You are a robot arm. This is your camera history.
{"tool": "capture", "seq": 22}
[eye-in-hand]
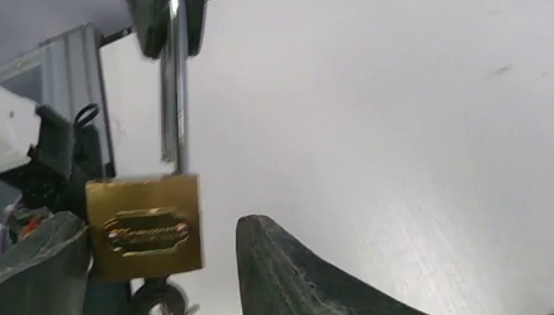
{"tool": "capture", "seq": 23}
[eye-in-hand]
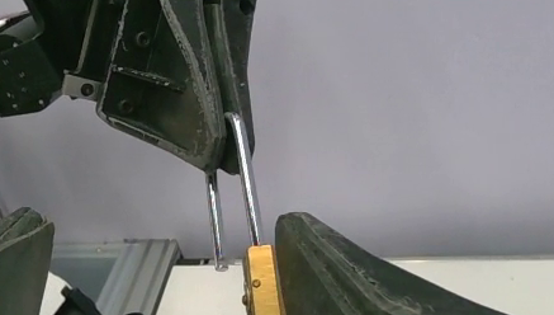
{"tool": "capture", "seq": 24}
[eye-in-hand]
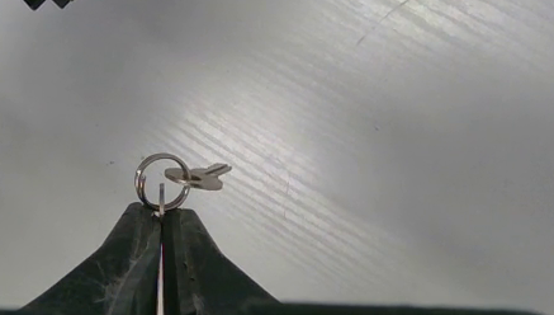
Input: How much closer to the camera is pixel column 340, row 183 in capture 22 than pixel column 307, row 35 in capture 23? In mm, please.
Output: 88 millimetres.
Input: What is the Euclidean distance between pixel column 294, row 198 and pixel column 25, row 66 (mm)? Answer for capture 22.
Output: 474 millimetres.
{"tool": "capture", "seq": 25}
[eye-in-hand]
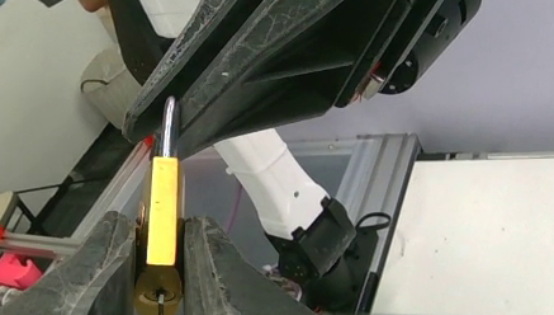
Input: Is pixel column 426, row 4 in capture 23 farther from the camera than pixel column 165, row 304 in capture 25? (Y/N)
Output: Y.
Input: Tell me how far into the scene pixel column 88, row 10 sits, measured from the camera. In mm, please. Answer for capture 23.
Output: 308 millimetres.
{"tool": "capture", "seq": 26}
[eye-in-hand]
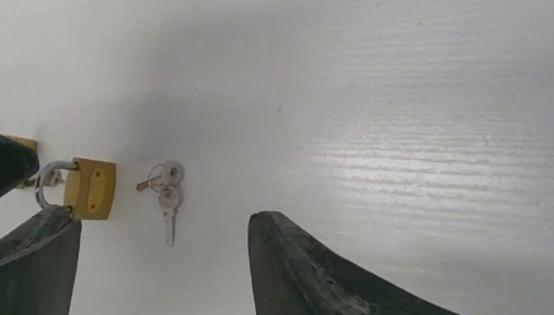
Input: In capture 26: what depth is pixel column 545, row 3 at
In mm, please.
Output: 249 millimetres.
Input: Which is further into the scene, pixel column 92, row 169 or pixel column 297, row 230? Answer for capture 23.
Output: Pixel column 92, row 169.
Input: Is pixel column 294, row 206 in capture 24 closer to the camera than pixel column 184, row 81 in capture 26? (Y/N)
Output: Y.
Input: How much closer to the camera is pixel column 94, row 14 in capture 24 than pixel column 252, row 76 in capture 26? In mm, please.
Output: 58 millimetres.
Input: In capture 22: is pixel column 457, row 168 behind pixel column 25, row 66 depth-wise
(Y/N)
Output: N.
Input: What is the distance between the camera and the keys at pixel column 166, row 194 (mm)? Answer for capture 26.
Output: 315 millimetres.
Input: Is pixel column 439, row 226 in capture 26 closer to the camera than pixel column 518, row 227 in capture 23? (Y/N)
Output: Y.
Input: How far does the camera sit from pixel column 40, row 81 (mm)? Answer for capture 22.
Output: 749 millimetres.
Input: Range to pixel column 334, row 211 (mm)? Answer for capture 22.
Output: 564 millimetres.
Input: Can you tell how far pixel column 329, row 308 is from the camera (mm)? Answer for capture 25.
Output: 681 millimetres.
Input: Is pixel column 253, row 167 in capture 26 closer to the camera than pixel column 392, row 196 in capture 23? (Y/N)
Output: Y.
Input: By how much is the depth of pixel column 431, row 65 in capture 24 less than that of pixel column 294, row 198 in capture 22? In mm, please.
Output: 366 millimetres.
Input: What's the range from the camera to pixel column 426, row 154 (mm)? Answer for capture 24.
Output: 218 millimetres.
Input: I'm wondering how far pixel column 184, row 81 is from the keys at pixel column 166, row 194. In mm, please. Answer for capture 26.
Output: 67 millimetres.
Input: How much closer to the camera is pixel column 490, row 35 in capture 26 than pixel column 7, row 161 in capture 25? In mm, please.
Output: 2073 millimetres.
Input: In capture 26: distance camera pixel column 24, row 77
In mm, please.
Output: 378 millimetres.
